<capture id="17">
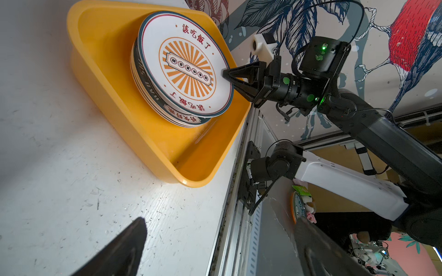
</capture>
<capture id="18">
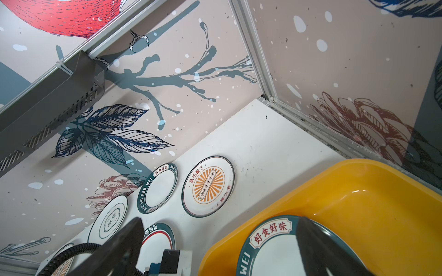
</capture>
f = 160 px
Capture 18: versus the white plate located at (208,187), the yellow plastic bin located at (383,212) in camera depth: closer
